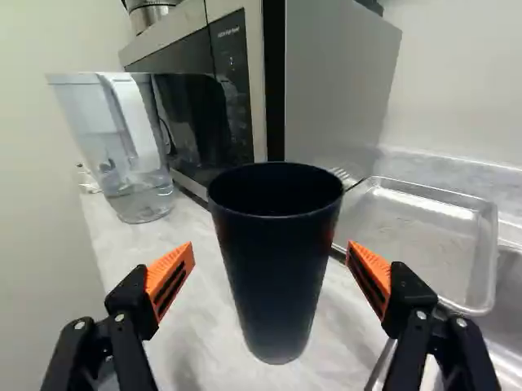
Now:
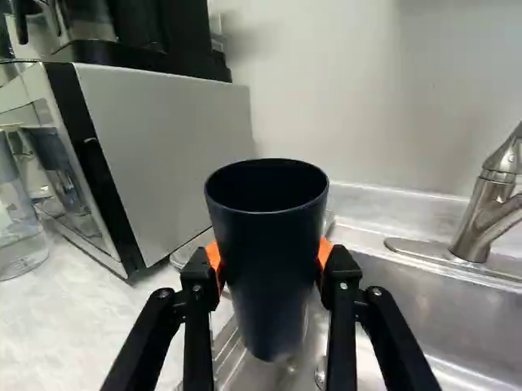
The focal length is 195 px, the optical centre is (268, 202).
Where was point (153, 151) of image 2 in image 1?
[318, 97]
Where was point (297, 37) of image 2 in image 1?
out of view
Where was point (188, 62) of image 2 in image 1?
out of view
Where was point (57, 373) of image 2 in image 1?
[216, 331]
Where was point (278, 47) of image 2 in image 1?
out of view
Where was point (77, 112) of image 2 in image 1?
[276, 30]
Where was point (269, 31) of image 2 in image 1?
out of view
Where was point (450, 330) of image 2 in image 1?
out of view
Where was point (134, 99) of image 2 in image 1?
[320, 25]
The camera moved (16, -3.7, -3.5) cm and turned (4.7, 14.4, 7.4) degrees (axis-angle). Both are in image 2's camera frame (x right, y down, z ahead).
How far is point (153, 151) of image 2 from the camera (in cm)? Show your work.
In image 1: (318, 97)
Lens distortion: small
Without the rotation = (318, 97) rotated by (-4.7, -14.4, -7.4) degrees = (255, 117)
Parallax in x = 255 - 153 = 102 px
Pixels from centre = 255 - 268 = -13 px
Depth = (focal length · move right - pixels from centre · move ahead) / parallax = (195 · 16 - (-13) · (-3.5)) / 102 = (3120 - 45.5) / 102 = 3074.5 / 102 = 30.1 cm
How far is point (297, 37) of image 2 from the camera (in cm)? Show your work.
In image 1: out of view, so can't triangulate
Estimated depth ≈ 44.4 cm
